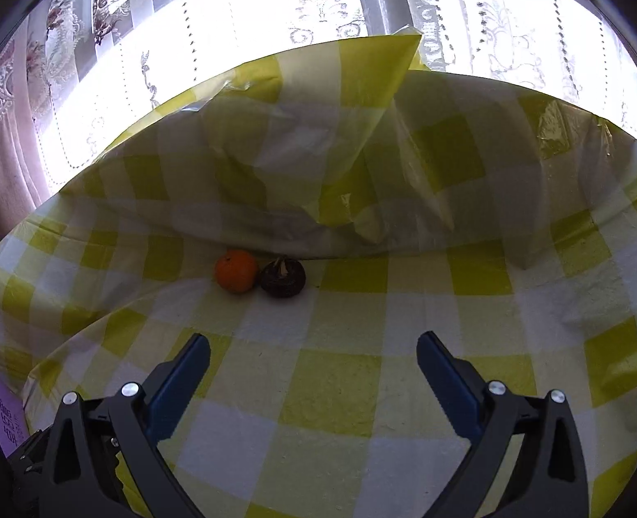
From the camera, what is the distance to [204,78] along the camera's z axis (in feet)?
0.650

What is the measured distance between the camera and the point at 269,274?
0.671 ft

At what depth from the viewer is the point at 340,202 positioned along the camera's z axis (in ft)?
0.652

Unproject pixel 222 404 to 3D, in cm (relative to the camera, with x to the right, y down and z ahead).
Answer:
(-6.4, 9.7, 14.1)

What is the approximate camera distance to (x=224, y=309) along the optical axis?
0.212 metres

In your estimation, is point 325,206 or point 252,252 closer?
point 325,206

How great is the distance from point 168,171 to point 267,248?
128mm

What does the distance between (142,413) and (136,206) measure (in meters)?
0.264

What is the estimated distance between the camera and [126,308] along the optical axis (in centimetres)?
22.3

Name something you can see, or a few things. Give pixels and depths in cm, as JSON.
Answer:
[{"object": "mangosteen", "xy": [283, 277], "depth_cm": 20.0}]

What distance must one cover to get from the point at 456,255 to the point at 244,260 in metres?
0.193

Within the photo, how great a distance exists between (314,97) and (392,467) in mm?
231

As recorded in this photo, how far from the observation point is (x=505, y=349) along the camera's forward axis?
0.133m

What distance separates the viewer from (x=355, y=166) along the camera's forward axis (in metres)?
0.181

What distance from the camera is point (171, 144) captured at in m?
0.184

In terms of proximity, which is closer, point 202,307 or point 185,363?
point 185,363

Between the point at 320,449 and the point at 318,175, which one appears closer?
the point at 320,449

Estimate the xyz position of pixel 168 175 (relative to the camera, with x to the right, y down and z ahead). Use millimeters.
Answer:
(-146, -82, 206)
